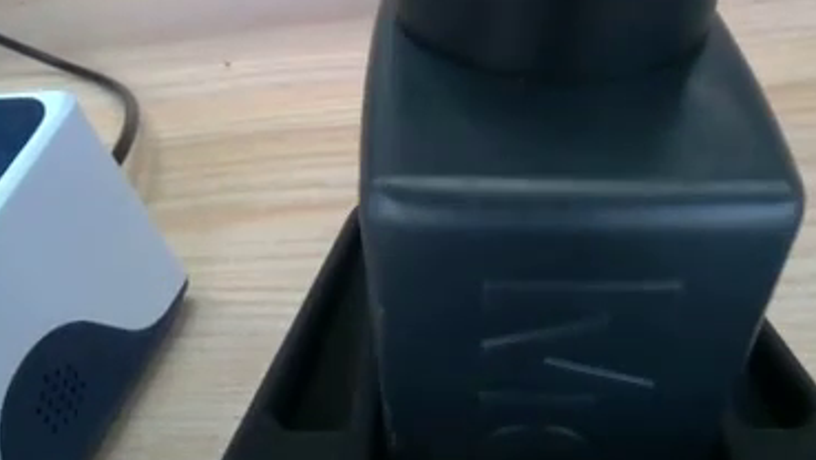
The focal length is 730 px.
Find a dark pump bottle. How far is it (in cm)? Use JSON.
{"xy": [582, 197], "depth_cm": 5.5}
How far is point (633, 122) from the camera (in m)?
0.06
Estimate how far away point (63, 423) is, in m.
0.16
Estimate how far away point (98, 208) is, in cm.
17.0
